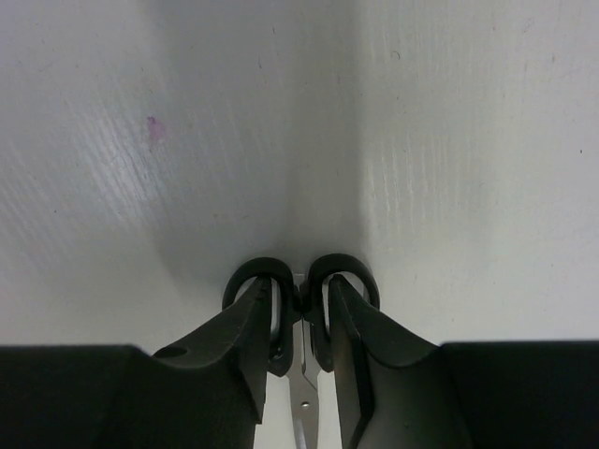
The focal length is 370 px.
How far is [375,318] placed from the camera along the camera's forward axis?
0.10 m

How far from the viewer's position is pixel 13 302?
5.70 inches

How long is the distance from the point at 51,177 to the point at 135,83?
44mm

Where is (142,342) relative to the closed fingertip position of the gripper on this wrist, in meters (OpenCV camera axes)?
(-0.068, 0.027, 0.011)

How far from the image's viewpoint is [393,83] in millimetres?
117

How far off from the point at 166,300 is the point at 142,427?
0.371ft

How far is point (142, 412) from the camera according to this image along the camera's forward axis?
0.04 meters

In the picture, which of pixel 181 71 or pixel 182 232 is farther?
pixel 182 232

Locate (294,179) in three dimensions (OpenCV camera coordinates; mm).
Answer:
(-3, -17, 130)

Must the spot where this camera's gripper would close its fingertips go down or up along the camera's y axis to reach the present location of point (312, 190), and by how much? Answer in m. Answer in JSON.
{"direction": "up", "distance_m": 0.036}

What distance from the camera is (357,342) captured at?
0.276ft

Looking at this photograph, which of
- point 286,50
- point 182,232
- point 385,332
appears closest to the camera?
point 385,332

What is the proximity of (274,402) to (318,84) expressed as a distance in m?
0.15

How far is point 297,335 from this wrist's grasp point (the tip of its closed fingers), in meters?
0.02

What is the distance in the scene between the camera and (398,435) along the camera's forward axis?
6.1 centimetres

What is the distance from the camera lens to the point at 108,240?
13.5 centimetres

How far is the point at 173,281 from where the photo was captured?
0.15 m

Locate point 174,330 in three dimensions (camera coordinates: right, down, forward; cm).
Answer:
(-5.6, 4.5, 15.8)

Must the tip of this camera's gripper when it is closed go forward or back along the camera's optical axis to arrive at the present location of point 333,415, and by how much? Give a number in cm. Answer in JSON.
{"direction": "forward", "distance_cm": 4.2}

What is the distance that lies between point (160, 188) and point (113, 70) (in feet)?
0.13

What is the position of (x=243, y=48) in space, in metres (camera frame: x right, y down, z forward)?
(-0.018, -0.054, 0.109)

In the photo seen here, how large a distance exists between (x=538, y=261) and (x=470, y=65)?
0.296ft

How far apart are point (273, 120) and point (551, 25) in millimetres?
91

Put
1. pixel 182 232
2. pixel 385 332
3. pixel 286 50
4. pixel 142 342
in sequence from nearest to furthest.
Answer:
pixel 385 332 < pixel 286 50 < pixel 182 232 < pixel 142 342

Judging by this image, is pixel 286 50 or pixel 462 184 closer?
pixel 286 50

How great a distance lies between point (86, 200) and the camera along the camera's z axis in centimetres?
12.8
